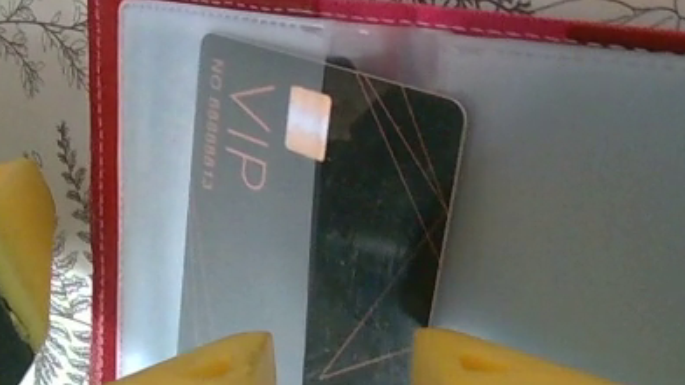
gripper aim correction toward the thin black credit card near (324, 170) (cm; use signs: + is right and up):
(-0.3, +1.0)
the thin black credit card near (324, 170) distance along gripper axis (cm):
3.4
